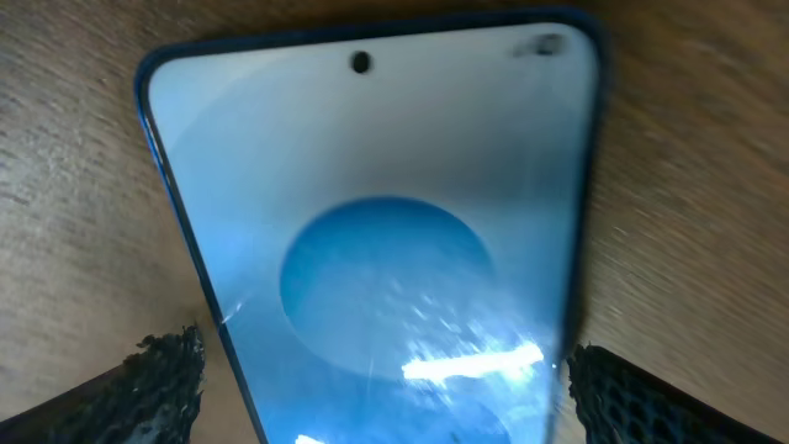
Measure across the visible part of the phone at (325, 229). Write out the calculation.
Actual size ≈ 9.1 cm
Edges: (184, 232), (581, 224)
Apparent size = √((581 − 184)² + (232 − 224)²) = 397 px
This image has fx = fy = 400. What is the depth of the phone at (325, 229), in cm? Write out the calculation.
Depth = focal length × actual size ÷ apparent size = 400 × 9.1 ÷ 397 = 9.2 cm
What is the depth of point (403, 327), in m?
0.10
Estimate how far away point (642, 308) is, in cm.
10.5
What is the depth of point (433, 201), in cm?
8.8
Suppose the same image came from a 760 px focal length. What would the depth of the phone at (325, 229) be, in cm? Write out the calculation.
Depth = focal length × actual size ÷ apparent size = 760 × 9.1 ÷ 397 = 17.4 cm
